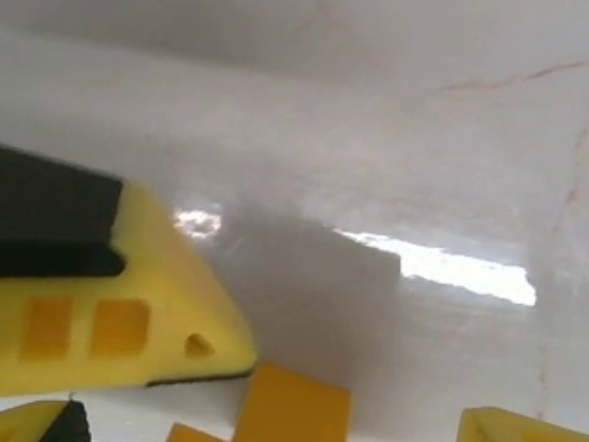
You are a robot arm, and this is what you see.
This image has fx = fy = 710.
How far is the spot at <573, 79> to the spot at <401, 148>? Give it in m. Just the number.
0.046

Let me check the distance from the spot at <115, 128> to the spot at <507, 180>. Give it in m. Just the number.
0.110

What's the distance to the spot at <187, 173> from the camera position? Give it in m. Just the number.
0.203

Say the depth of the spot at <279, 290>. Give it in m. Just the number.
0.215

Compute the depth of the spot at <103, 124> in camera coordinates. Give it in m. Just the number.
0.201

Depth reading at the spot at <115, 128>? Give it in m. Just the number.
0.201

